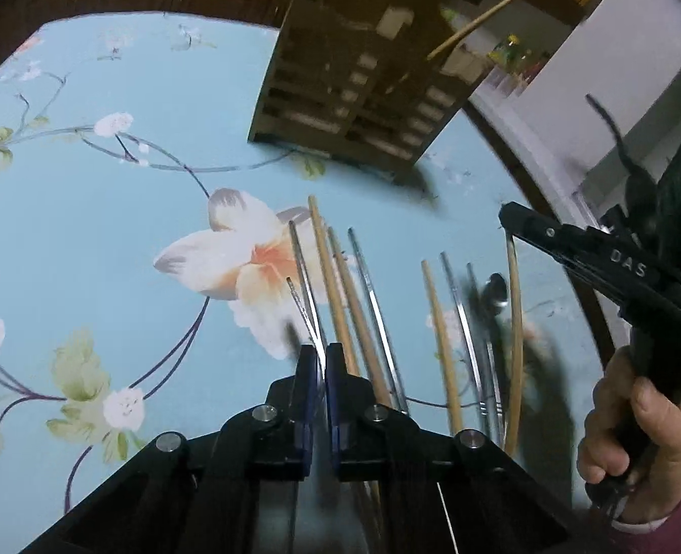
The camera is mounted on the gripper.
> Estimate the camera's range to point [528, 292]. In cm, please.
29.7 centimetres.
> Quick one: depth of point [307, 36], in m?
0.153 metres.
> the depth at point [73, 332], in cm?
10.3 centimetres.
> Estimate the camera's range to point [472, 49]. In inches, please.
42.6 inches.
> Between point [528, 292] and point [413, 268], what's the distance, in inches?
6.7 inches.
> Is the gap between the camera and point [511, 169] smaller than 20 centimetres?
No.
